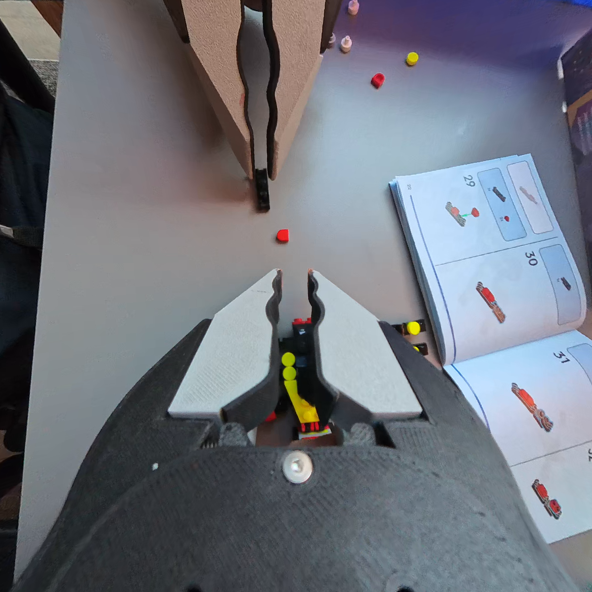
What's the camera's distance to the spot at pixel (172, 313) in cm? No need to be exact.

The camera sees the spot at pixel (172, 313) at a depth of 16 centimetres.

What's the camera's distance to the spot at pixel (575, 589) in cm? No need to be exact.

The camera sees the spot at pixel (575, 589) at a depth of 4 centimetres.

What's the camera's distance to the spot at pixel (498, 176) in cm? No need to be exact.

The camera sees the spot at pixel (498, 176) at a depth of 18 centimetres.

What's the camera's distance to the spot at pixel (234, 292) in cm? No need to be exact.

The camera sees the spot at pixel (234, 292) at a depth of 17 centimetres.

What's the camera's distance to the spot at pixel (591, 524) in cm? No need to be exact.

The camera sees the spot at pixel (591, 524) at a depth of 17 centimetres.

